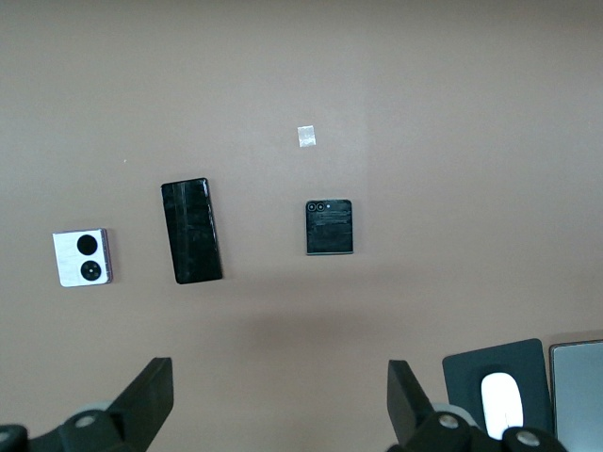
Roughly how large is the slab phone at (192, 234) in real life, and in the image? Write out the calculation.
Actual size ≈ 15.6 cm
Endpoints: (183, 181), (200, 281)
Size in the image = √((200 − 183)² + (281 − 181)²) = 101 px
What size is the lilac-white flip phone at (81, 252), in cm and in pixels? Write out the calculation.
Actual size ≈ 8.5 cm
Endpoints: (79, 230), (84, 286)
Size in the image = √((84 − 79)² + (286 − 230)²) = 56 px
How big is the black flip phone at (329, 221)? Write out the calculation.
Actual size ≈ 8.4 cm
Endpoints: (329, 200), (329, 254)
Size in the image = 254 − 200 = 54 px
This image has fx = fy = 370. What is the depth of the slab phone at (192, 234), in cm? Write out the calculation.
Distance from the camera = focal length × actual size / size in the image = 370 × 15.6 / 101 = 57.1 cm
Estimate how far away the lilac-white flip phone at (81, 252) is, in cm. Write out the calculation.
Distance from the camera = focal length × actual size / size in the image = 370 × 8.5 / 56 = 56.2 cm
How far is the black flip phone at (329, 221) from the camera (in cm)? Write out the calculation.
Distance from the camera = focal length × actual size / size in the image = 370 × 8.4 / 54 = 57.6 cm
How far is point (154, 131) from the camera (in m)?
0.551
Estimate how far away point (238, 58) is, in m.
0.541
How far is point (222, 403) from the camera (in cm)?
58.9
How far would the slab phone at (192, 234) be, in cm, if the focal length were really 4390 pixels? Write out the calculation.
Distance from the camera = focal length × actual size / size in the image = 4390 × 15.6 / 101 = 678.1 cm
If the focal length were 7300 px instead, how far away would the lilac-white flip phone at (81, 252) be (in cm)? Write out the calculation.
Distance from the camera = focal length × actual size / size in the image = 7300 × 8.5 / 56 = 1108.0 cm
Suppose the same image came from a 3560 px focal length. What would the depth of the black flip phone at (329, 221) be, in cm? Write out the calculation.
Distance from the camera = focal length × actual size / size in the image = 3560 × 8.4 / 54 = 553.8 cm
